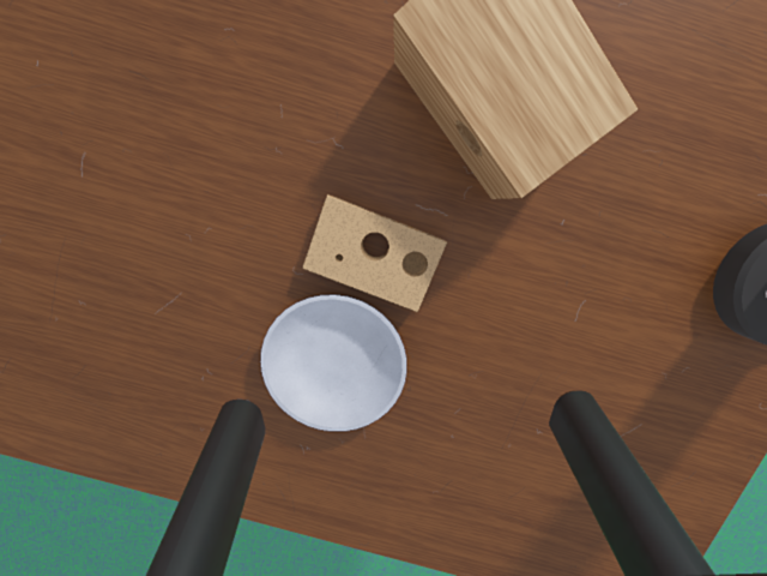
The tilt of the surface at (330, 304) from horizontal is 48°.
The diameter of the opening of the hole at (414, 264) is 1.8 centimeters.
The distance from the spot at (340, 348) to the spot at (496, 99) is 19.7 centimeters.
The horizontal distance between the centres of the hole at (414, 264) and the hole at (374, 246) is 3.0 centimeters.
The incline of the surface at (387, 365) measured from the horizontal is 41°.
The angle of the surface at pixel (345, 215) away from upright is 90°.
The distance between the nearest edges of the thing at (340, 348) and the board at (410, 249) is 0.8 centimeters.
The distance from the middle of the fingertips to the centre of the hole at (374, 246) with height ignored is 4.4 centimeters.
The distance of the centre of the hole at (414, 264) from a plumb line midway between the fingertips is 2.9 centimeters.
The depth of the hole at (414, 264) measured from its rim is 1.5 centimeters.
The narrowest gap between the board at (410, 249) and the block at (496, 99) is 4.4 centimeters.
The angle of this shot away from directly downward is 13°.
